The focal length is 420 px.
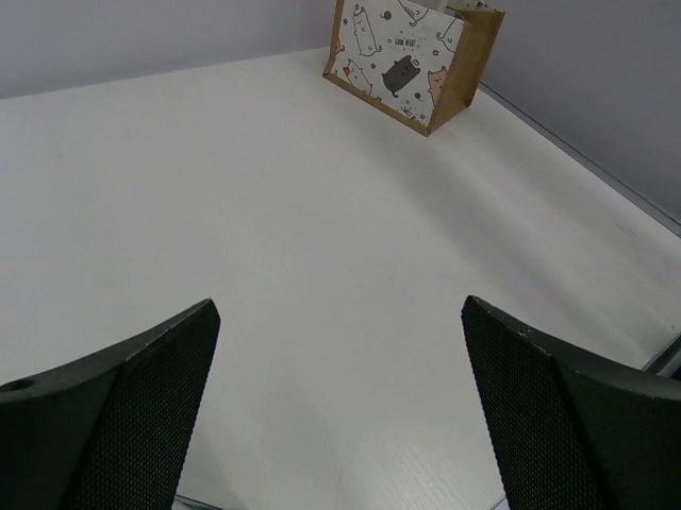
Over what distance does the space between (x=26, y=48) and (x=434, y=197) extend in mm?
558

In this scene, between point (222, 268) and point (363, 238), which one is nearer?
point (222, 268)

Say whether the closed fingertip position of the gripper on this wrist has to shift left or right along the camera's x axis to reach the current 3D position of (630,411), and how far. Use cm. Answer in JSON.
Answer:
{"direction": "right", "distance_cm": 4.5}

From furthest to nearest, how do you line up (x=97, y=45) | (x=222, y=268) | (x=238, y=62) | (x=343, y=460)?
(x=238, y=62), (x=97, y=45), (x=222, y=268), (x=343, y=460)

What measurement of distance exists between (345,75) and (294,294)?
1.346ft

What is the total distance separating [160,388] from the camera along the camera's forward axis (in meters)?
0.103

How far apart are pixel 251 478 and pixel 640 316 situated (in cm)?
44.7

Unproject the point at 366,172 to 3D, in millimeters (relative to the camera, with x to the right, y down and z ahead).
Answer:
(30, -114, 554)

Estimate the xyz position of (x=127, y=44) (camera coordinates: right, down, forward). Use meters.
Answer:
(-0.314, -0.310, 0.595)

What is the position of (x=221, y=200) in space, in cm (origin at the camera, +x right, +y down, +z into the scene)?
(-14.3, -6.8, 48.6)

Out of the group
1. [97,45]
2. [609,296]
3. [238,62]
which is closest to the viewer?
[609,296]

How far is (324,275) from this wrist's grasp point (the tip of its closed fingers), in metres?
0.290

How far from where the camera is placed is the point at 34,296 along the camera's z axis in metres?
0.377

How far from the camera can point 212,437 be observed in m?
0.326

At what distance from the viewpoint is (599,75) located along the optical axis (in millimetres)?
673

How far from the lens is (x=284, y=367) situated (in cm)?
37.1

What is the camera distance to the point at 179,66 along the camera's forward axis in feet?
2.171

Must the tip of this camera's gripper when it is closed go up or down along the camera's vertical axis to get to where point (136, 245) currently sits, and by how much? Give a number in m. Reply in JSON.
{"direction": "up", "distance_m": 0.031}

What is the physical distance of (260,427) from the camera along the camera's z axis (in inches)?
13.22

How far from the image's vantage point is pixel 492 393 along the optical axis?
0.393 feet

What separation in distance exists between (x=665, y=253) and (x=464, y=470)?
0.422 meters

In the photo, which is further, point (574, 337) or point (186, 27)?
point (186, 27)

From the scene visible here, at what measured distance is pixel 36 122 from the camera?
0.521 meters

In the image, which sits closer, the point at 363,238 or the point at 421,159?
the point at 363,238

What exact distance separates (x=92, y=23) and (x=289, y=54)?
30.1cm

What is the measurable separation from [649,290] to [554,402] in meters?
0.523

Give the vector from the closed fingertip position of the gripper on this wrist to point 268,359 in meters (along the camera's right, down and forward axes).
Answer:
(-0.066, 0.073, 0.224)
